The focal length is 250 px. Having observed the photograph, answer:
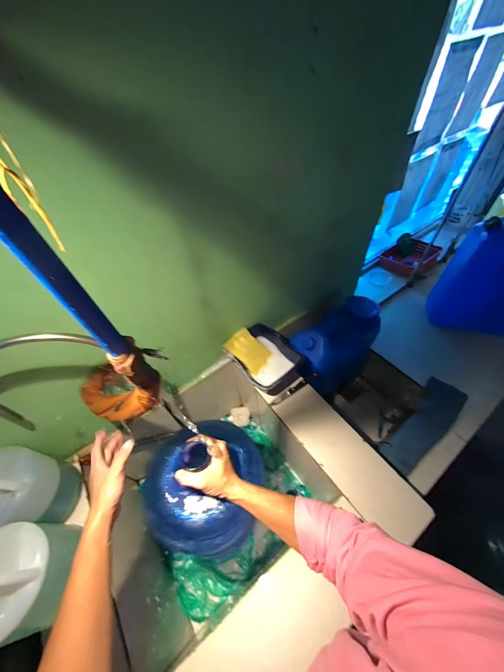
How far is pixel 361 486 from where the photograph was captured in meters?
0.579

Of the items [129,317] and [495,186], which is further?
[495,186]

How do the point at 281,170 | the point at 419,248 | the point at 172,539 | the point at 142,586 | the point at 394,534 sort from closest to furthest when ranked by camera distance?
the point at 172,539 → the point at 394,534 → the point at 281,170 → the point at 142,586 → the point at 419,248

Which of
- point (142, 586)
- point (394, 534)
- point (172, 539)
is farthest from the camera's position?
point (142, 586)

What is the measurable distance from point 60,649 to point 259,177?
33.93 inches

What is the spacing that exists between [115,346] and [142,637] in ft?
3.057

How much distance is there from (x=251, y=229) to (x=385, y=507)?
0.748m

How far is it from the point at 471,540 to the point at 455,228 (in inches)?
67.23

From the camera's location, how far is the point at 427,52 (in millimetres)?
571

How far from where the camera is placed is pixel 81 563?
346mm

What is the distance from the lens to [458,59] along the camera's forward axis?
0.824m

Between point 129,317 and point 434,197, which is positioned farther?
point 434,197

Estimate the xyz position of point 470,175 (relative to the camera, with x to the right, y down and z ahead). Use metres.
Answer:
(1.250, -0.918, 1.413)

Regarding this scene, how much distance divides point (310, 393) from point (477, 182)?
1682 millimetres

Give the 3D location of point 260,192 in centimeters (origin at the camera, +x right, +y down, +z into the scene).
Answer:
(2.1, -36.9, 63.5)

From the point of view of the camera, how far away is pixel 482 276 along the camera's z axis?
88.8 cm

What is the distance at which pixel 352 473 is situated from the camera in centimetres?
59.5

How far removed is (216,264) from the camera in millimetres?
596

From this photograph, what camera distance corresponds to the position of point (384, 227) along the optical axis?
1224mm

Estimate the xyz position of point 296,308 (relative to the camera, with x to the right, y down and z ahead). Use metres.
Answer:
(0.162, -0.099, 0.900)

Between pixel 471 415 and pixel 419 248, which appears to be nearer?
pixel 471 415

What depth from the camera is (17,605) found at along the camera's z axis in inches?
14.29

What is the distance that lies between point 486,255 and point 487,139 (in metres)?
0.999
